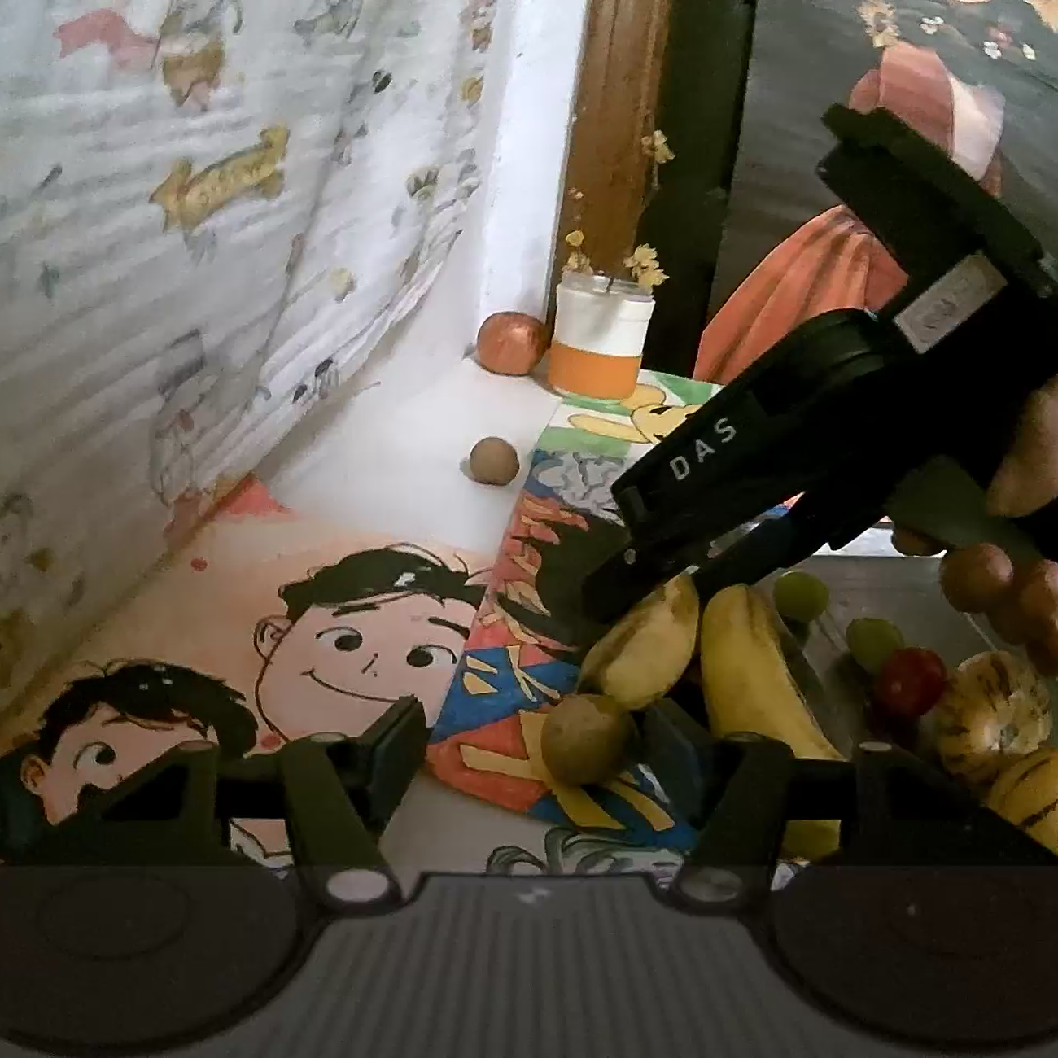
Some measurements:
the small brown fruit grip opening = 0.026 m
the red tomato z-depth = 0.198 m
